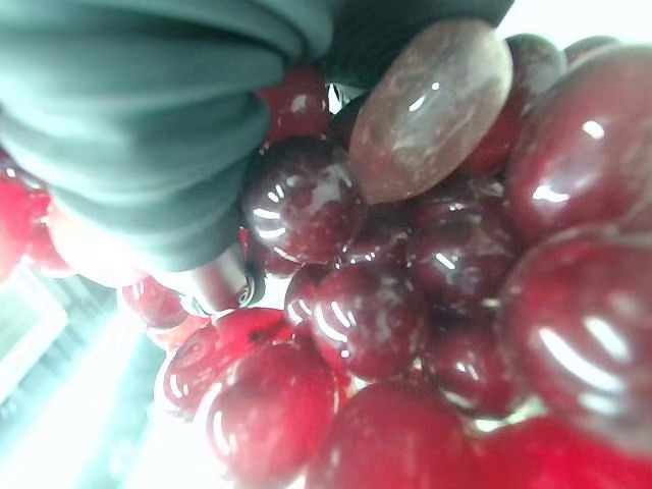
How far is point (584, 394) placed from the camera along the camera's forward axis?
42mm

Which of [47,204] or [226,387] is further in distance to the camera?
[47,204]

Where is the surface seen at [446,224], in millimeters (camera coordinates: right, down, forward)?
(27, -7, 65)

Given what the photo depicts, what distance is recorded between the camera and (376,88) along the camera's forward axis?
0.211 ft

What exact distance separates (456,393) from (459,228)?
3.3 cm

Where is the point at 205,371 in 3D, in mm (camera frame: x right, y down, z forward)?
(-28, 29, 85)

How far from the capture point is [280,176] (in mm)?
63

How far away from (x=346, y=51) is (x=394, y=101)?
21mm

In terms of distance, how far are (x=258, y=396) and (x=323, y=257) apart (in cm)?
3.1

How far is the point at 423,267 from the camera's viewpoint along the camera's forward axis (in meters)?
0.065

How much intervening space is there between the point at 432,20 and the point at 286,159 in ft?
0.126

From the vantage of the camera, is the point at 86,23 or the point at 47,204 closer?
the point at 86,23

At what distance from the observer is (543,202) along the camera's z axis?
0.052 metres

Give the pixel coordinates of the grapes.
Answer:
[409, 306]

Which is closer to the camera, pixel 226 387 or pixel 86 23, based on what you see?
pixel 86 23

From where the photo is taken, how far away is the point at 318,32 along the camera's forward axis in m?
0.052

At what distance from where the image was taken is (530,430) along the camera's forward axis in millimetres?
53

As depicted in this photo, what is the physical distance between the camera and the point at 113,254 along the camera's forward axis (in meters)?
0.084
